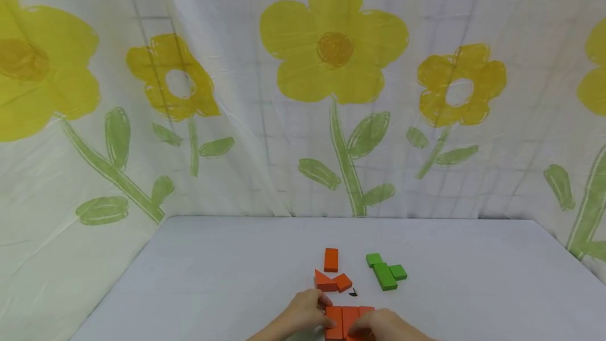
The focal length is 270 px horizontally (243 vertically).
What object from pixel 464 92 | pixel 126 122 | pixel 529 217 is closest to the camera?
pixel 464 92

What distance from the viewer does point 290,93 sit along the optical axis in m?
0.555

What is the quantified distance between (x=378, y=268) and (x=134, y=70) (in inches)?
25.83

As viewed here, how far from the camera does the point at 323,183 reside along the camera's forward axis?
2.207 feet

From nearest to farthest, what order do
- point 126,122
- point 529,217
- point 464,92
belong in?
point 464,92 < point 126,122 < point 529,217

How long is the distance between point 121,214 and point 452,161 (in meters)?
0.747

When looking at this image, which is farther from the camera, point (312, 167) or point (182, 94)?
point (312, 167)

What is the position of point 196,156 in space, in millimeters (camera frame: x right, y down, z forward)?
(-247, -37, 638)

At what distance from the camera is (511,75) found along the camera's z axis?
517 mm

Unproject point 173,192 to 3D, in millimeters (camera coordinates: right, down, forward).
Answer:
(-334, 62, 710)

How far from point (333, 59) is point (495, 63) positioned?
31.1cm

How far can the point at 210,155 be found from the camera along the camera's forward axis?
0.644 m

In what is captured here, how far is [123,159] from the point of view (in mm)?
599

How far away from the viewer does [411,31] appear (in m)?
0.480

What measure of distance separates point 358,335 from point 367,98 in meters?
0.469

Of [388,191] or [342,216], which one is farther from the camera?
[342,216]

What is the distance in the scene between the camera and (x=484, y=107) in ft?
1.808

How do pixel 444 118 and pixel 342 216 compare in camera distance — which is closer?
pixel 444 118

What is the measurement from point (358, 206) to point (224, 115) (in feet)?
1.368

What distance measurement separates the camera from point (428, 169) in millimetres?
634

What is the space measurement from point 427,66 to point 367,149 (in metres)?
0.219

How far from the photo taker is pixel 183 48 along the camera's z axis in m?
0.514

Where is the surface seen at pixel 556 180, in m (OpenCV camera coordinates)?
(0.590, 0.025, 0.602)
